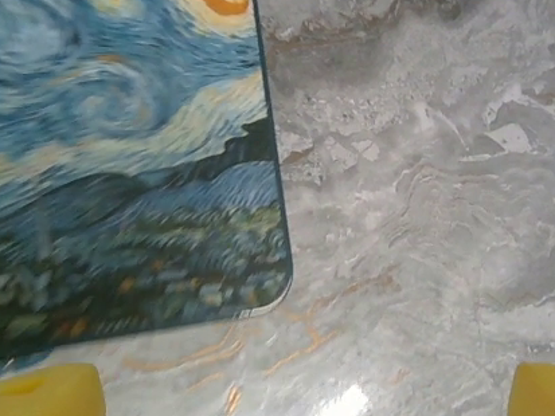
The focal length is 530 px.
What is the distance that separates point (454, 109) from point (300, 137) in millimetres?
109

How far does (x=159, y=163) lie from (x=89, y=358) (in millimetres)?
99

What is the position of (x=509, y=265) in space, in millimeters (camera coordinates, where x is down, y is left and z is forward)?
(34, -139, 310)

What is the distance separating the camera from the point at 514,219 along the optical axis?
0.318m

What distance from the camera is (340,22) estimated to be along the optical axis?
0.962 ft

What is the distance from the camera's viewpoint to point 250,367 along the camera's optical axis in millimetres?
239

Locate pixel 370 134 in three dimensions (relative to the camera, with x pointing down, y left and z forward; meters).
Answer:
(-0.040, -0.051, 0.287)

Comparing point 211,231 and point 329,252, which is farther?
point 329,252

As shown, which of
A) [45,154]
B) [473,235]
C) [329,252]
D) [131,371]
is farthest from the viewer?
[473,235]

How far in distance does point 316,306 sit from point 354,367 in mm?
36

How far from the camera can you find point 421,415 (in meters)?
0.269

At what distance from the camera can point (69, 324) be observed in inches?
5.73

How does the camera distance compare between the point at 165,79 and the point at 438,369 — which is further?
the point at 438,369

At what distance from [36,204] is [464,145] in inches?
9.70

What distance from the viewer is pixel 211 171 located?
169 millimetres

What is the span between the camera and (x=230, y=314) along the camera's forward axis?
0.164m

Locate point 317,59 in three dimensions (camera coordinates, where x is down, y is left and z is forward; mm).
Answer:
(-80, -22, 283)

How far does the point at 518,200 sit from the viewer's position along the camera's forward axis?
32.2 cm

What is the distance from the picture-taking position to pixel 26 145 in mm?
149

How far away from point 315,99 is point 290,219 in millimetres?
66

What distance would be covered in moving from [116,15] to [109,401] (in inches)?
5.82

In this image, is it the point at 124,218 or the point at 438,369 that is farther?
the point at 438,369

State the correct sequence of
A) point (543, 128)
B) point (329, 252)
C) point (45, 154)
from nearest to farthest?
point (45, 154), point (329, 252), point (543, 128)
